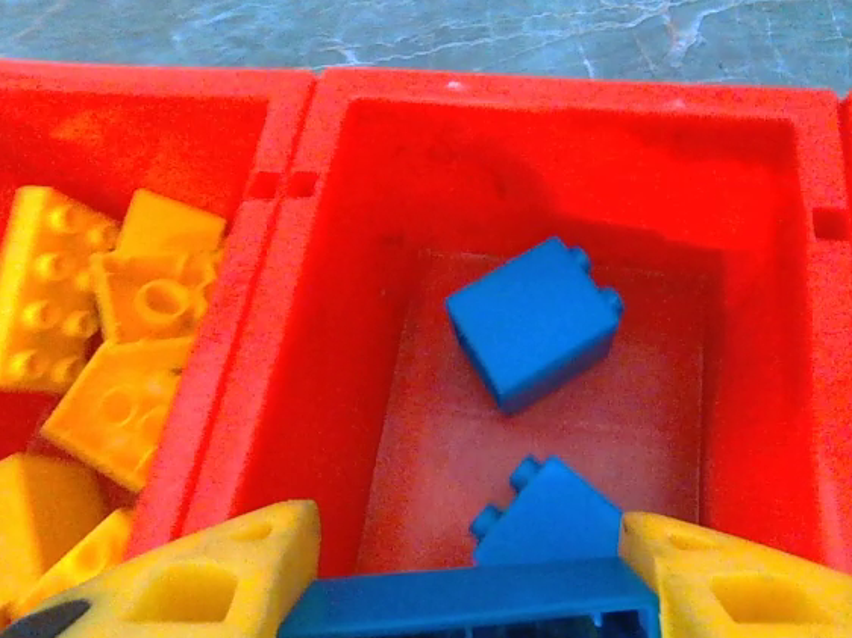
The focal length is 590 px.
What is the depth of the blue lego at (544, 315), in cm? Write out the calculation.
True span ≈ 4.0 cm
Edge pixels: (472, 361), (594, 284)
Span in pixels = √((594 − 472)² + (361 − 284)²) = 144 px
Depth = focal length × true span / span in pixels = 590 × 4.0 / 144 = 16.4 cm
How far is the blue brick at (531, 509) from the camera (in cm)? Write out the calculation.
True span ≈ 3.2 cm
Edge pixels: (480, 513), (611, 503)
Span in pixels = √((611 − 480)² + (513 − 503)²) = 131 px
Depth = focal length × true span / span in pixels = 590 × 3.2 / 131 = 14.4 cm
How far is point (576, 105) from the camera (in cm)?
13.3
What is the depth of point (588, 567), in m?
0.082
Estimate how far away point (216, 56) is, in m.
0.261
